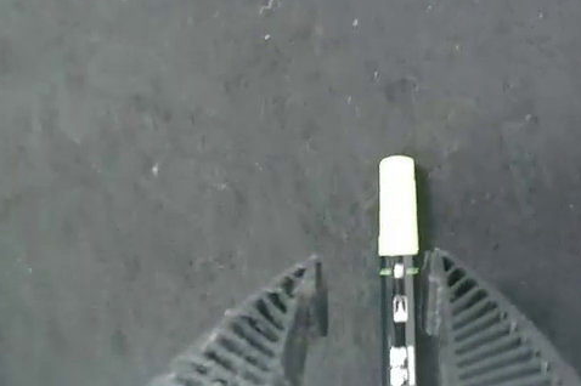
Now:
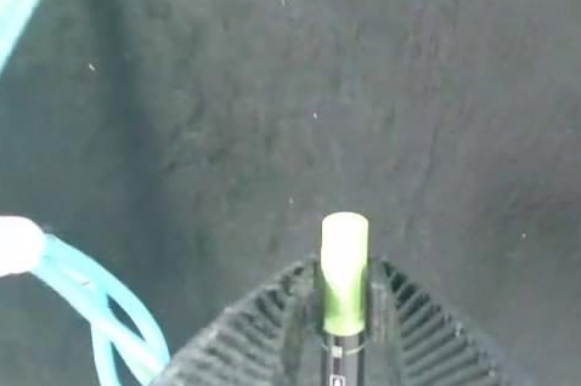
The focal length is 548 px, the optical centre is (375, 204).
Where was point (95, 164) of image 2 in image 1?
out of view
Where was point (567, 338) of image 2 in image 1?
out of view
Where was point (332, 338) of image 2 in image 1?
moved
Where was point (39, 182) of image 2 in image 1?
out of view
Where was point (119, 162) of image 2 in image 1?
out of view
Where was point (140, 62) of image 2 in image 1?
out of view
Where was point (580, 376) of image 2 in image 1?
out of view
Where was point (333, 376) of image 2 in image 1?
moved
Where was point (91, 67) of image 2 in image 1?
out of view
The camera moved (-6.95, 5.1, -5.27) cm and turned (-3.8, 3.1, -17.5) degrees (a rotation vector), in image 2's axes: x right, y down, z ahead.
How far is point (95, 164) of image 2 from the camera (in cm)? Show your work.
Same point in image 1: out of view, so can't triangulate
Depth by eye ≈ 21.1 cm
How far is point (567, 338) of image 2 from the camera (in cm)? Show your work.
Same point in image 1: out of view, so can't triangulate
Depth by eye ≈ 20.3 cm
